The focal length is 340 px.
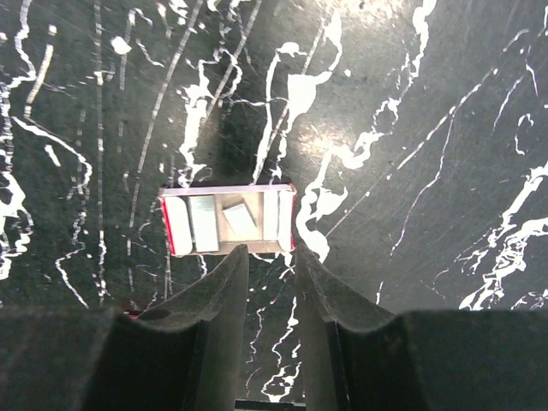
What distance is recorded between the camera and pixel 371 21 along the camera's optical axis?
0.143 metres

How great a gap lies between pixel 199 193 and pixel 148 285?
8.0 centimetres

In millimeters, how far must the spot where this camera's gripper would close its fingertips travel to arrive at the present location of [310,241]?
57

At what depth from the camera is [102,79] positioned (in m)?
0.147

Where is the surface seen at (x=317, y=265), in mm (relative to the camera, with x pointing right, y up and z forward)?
(15, -20, 115)

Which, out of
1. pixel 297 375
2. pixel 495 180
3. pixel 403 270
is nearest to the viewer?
pixel 495 180

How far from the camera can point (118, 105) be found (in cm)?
15.3

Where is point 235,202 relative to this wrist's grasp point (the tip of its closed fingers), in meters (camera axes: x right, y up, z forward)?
(-0.019, 0.023, 0.034)

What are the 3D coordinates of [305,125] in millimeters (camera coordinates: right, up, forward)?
(15, 41, 164)

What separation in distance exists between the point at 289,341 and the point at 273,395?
0.072 m

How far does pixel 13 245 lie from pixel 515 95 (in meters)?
0.278

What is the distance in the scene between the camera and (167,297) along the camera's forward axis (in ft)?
0.710

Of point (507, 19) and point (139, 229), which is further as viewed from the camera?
point (139, 229)

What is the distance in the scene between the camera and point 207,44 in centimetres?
14.3

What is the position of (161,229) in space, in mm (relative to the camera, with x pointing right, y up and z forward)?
(-64, -11, 189)

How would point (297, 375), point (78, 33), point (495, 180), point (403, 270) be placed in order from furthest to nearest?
point (297, 375) > point (403, 270) > point (495, 180) > point (78, 33)

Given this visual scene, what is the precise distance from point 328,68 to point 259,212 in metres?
0.082

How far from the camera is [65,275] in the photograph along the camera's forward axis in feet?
0.661

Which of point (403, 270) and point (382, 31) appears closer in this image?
point (382, 31)

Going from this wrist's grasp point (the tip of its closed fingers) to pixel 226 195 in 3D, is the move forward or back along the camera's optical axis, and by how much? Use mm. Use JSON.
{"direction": "forward", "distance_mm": 31}

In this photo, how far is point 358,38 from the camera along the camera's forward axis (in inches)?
5.73

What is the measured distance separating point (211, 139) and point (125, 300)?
125 mm

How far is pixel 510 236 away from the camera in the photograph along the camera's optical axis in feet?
0.691

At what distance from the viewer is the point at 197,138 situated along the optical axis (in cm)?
16.4

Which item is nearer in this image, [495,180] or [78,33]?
[78,33]

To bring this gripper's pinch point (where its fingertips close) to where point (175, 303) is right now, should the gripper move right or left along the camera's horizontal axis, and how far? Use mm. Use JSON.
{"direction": "left", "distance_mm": 23}

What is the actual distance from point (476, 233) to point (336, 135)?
115mm
